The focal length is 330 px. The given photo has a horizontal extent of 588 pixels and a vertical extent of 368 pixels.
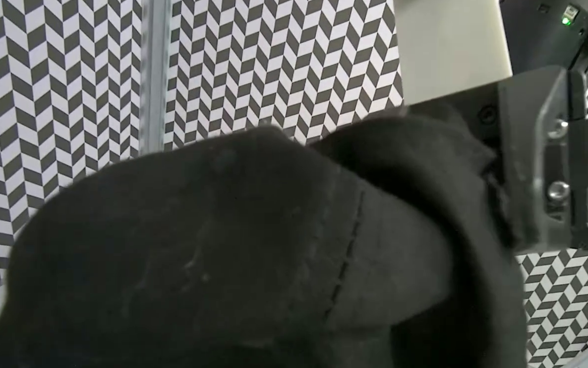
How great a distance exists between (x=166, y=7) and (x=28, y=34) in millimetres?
244

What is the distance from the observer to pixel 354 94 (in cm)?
62.8

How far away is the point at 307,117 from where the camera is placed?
0.662m

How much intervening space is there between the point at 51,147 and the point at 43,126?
0.034 meters

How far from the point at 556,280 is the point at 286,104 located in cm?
60.6

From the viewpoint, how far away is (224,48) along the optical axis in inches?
26.78

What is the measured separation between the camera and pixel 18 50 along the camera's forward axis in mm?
504

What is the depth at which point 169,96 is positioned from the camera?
29.22 inches

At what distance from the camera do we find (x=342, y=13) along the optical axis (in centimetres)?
59.9

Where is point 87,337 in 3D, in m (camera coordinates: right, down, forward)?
(-0.036, 0.026, 0.060)

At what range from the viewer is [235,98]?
0.699 metres

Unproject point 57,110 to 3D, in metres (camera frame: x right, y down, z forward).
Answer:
(-0.357, -0.099, 0.573)

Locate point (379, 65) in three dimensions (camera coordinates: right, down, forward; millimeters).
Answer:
(153, -190, 600)

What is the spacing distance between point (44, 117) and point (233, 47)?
0.319 metres

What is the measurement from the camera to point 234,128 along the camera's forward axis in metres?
0.716

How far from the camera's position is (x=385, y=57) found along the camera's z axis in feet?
1.950

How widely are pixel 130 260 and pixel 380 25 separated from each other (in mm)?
612

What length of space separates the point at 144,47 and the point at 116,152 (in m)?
0.193
